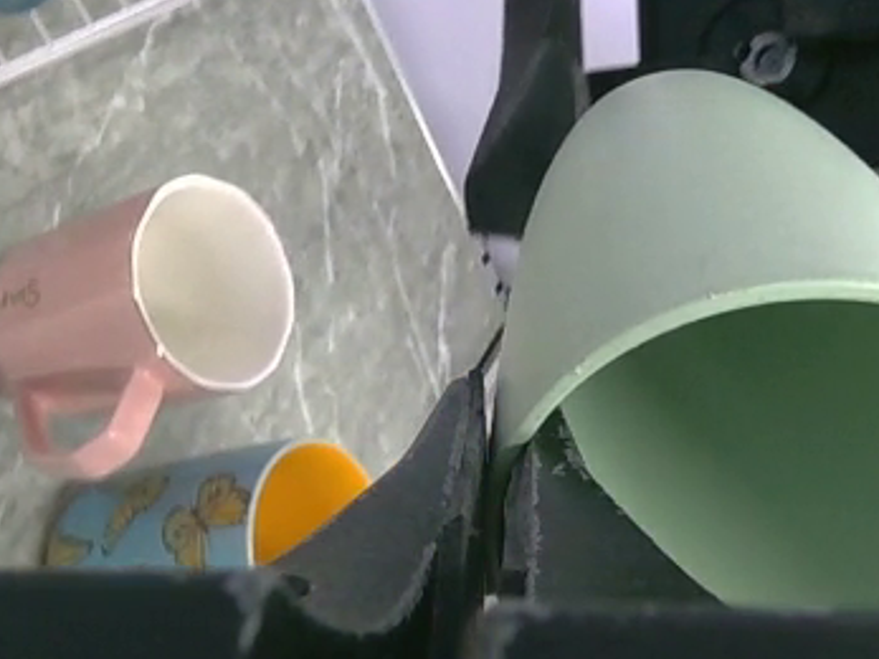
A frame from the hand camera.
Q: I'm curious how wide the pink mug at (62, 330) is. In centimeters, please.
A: 7.6 centimeters
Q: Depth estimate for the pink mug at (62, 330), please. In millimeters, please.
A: Its depth is about 353 millimeters.
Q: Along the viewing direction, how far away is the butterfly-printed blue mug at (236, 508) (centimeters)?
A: 36.2 centimeters.
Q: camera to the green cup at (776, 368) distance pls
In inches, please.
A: 7.3 inches from the camera.
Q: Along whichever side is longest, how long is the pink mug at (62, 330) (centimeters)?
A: It measures roughly 11.9 centimeters.
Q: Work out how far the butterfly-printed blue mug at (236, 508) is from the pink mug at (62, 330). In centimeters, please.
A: Close to 8.9 centimeters.
